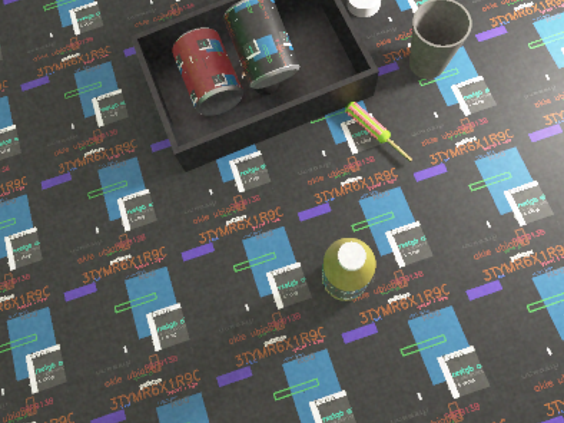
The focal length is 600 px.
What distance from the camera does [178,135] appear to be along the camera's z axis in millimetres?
882

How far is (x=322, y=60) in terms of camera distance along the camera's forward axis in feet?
2.96

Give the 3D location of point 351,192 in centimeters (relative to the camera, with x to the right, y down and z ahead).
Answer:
(9.7, -2.7, 84.9)

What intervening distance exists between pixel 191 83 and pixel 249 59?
0.10 meters

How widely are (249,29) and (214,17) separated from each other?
119 millimetres

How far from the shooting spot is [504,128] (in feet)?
2.83

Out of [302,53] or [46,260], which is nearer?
[46,260]

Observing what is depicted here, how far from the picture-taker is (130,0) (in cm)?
95.2

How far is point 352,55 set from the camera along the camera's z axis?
87.3cm

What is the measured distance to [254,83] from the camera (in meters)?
0.80

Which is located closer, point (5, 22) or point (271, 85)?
point (271, 85)

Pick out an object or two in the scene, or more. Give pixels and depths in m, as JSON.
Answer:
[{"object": "cup", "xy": [441, 30], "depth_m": 0.855}, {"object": "bottle", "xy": [348, 268], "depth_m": 0.666}, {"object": "can", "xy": [261, 40], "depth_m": 0.782}]

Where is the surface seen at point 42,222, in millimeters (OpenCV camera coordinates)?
(-348, 17, 860)

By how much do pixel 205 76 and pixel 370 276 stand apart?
354 mm

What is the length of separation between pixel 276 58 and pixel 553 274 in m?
0.46

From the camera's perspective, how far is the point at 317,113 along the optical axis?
2.835ft

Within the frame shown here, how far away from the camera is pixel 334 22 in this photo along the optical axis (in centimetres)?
89.5
